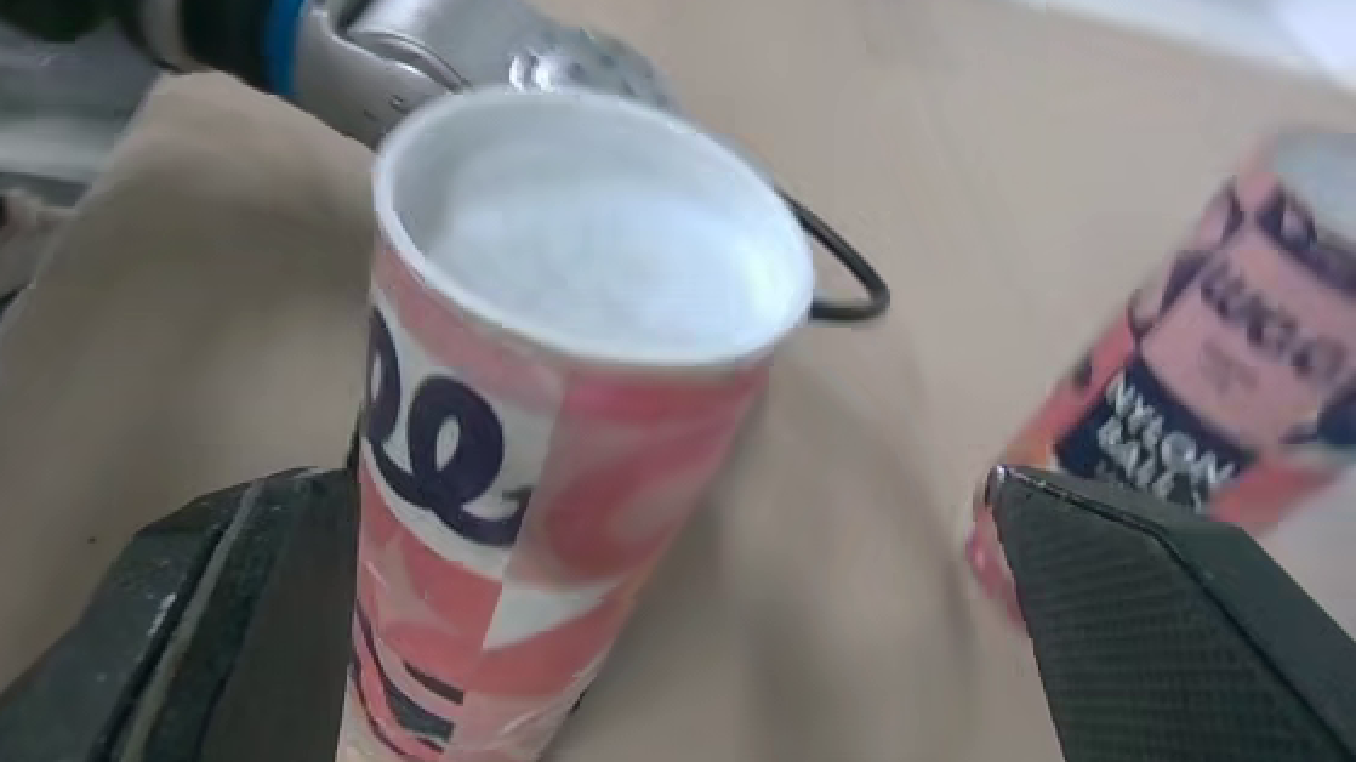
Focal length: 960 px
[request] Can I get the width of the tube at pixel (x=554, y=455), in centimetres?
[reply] The true width of the tube at pixel (x=554, y=455) is 6.0 cm.
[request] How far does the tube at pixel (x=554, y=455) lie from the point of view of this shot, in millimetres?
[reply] From the viewpoint of this photo, the tube at pixel (x=554, y=455) is 138 mm away.
